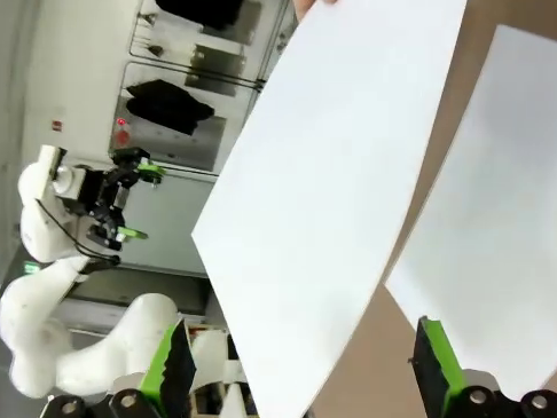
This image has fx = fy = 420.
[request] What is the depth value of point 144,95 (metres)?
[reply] 3.77 m
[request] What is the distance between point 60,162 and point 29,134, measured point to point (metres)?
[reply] 4.06 m
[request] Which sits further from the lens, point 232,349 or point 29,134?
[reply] Point 29,134
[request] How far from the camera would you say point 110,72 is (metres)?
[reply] 3.66 m
